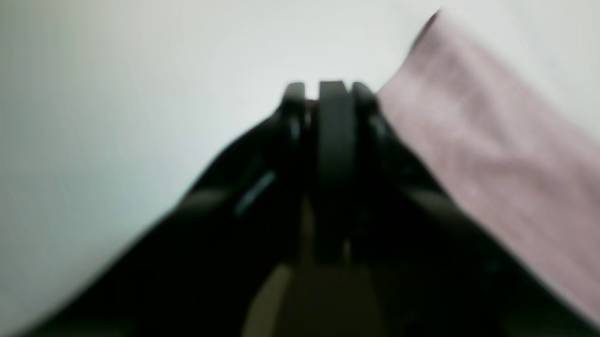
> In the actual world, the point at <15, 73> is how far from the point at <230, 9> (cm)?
Estimated: 11.9 cm.
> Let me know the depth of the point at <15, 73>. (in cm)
It's roughly 21.6 cm from the lens.
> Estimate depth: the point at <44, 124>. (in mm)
It's 212 mm away.
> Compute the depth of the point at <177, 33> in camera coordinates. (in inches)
Roughly 9.7 in.
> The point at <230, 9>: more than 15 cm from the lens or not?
yes
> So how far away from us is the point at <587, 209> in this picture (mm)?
Around 289 mm.
